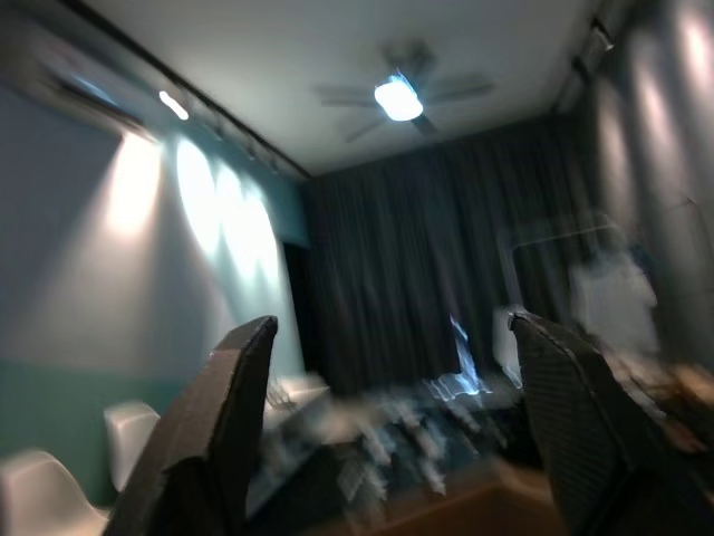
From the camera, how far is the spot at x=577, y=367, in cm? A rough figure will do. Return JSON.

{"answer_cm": 8}

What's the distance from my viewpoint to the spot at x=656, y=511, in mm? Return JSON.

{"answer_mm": 71}

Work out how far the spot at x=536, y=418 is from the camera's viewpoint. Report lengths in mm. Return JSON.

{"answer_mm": 97}

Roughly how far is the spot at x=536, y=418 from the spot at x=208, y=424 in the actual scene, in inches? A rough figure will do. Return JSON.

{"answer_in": 3}

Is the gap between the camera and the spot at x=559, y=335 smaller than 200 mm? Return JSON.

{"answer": true}

